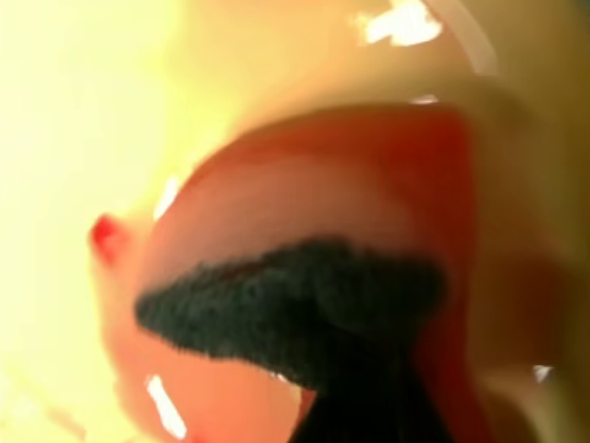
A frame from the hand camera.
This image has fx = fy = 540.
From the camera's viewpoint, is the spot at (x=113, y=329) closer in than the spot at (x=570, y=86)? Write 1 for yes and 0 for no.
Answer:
0
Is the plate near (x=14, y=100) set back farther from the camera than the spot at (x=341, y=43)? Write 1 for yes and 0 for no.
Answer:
1
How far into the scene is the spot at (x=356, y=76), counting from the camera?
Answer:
about 0.086 m
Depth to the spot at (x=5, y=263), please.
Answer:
about 0.123 m
